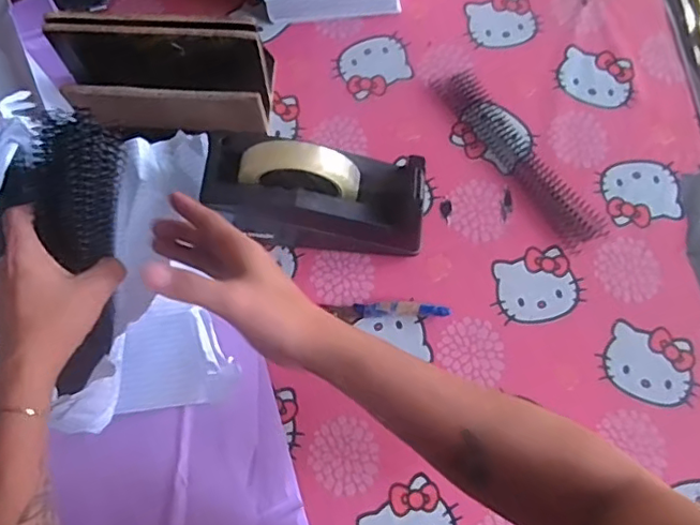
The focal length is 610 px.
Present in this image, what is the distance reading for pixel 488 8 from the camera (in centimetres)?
72.6

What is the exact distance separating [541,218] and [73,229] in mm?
442

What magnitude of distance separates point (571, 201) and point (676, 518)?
35.2cm

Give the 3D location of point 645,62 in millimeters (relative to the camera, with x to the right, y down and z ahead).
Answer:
(341, -230, 704)

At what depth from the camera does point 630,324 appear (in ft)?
1.968

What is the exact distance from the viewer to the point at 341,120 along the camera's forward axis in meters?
0.676

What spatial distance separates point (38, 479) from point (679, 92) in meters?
0.716

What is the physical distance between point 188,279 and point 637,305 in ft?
1.449

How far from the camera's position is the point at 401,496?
1.795 feet

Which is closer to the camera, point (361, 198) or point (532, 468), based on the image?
point (532, 468)

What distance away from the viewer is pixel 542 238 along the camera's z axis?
625 millimetres

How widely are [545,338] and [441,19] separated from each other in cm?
39.3

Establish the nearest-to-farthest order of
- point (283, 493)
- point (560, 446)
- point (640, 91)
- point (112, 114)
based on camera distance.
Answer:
point (560, 446) < point (283, 493) < point (112, 114) < point (640, 91)

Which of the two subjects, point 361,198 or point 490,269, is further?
point 490,269

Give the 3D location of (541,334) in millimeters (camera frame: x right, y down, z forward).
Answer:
(186, 70, 594)

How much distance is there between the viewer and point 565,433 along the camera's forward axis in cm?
37.7

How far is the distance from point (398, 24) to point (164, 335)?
17.63 inches

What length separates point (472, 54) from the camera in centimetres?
70.4

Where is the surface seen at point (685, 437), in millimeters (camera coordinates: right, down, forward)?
(308, 161, 562)

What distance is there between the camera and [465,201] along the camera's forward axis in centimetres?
64.2

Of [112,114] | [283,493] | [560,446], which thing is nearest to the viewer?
[560,446]

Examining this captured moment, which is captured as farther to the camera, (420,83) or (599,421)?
(420,83)

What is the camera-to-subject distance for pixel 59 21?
0.583 m
